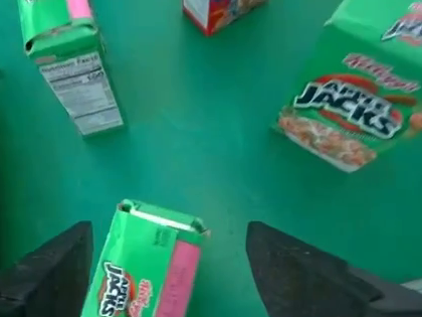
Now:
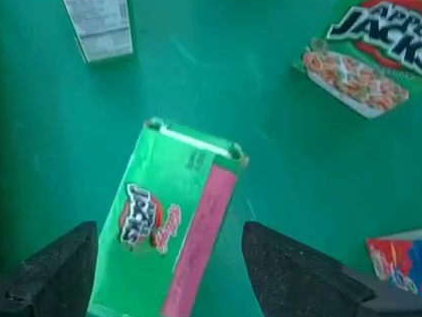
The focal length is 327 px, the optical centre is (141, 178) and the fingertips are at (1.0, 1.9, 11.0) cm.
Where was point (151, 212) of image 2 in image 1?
[124, 287]
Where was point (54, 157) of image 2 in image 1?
[55, 222]
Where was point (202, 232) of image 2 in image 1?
[172, 303]
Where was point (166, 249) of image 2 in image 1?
out of view
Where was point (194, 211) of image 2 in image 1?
[162, 284]
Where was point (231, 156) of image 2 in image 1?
[194, 230]
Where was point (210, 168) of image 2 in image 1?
[175, 243]
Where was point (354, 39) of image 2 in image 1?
[317, 108]
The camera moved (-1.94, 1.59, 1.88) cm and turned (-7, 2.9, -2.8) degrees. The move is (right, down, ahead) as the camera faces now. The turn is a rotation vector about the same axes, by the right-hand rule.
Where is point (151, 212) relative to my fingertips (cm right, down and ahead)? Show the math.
In image 1: (124, 287)
Lens distortion: small
Corrected for the turn = (124, 287) rotated by (7, -2.9, 2.8) degrees = (104, 243)
Parallax in x = 104 − 151 = -47 px
Pixels from centre = 104 − 141 = -37 px
Depth = (focal length × move right − pixels from centre × move ahead) / parallax = (327 × (-1.94) − (-37) × 1.88) / (-47) = (-634.38 − (-69.56)) / (-47) = -564.82 / (-47) = 12.0 cm
Right of the camera = (x − centre x) × depth / focal length = (151 − 141) × 12.0 / 327 = 0.4 cm
Down from the camera = (y − centre y) × depth / focal length = (212 − 178) × 12.0 / 327 = 1.2 cm
Offset = (right, down, depth) − fingertips = (0.4, 1.2, 12.0) − (1.0, 1.9, 11.0) = (-0.6, -0.7, 1.0) cm
Would the fingertips close on that exact spot? maybe
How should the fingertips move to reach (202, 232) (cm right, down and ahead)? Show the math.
In image 1: (172, 303)
Lens distortion: small
Corrected for the turn = (172, 303) rotated by (7, -2.9, 2.8) degrees = (150, 260)
Parallax in x = 150 − 202 = -52 px
Pixels from centre = 150 − 141 = 9 px
Depth = (focal length × move right − pixels from centre × move ahead) / parallax = (327 × (-1.94) − 9 × 1.88) / (-52) = (-634.38 − 16.92) / (-52) = -651.3 / (-52) = 12.5 cm
Right of the camera = (x − centre x) × depth / focal length = (202 − 141) × 12.5 / 327 = 2.3 cm
Down from the camera = (y − centre y) × depth / focal length = (232 − 178) × 12.5 / 327 = 2.1 cm
Offset = (right, down, depth) − fingertips = (2.3, 2.1, 12.5) − (1.0, 1.9, 11.0) = (1.3, 0.2, 1.5) cm
Would the fingertips close on that exact spot? maybe
